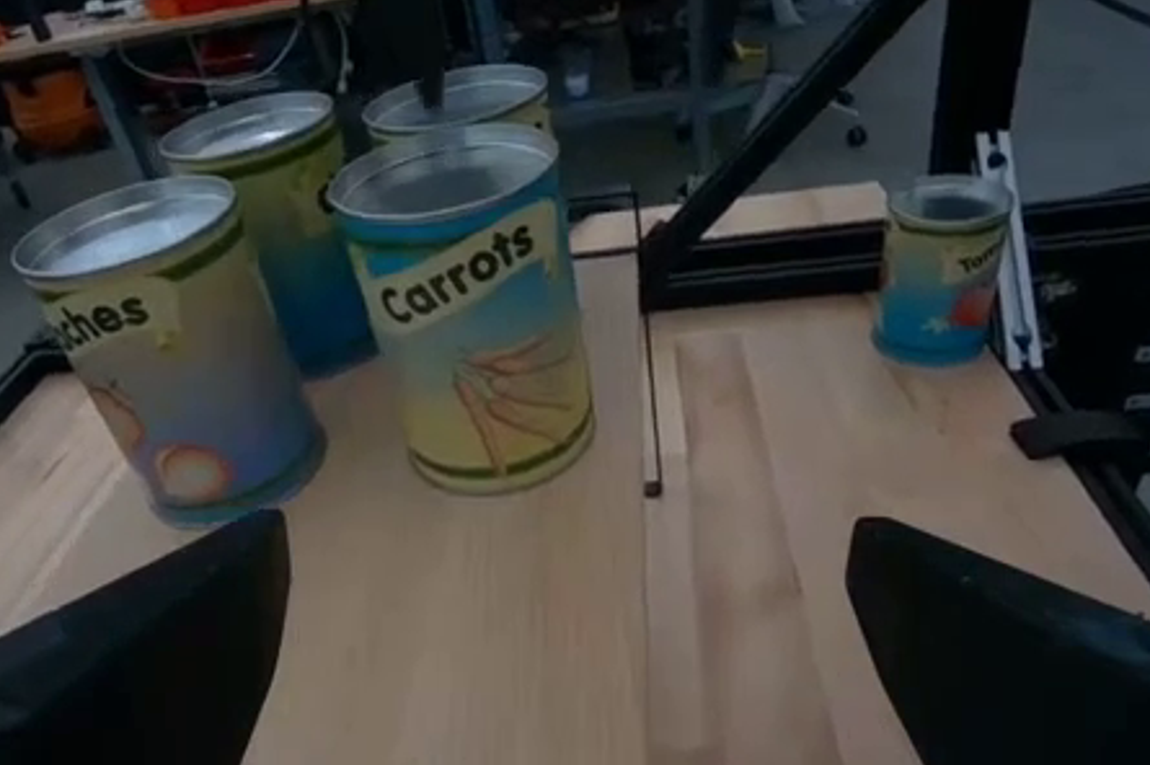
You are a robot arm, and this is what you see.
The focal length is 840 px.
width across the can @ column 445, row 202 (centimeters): 6
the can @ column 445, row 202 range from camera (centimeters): 24
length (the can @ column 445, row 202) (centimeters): 12
